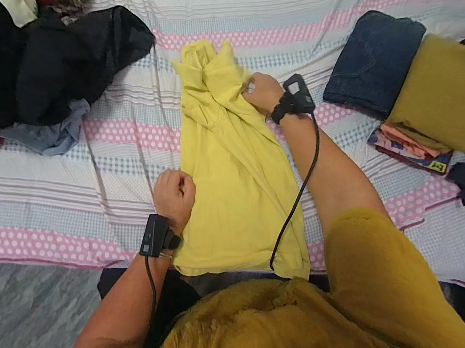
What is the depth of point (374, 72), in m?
0.452
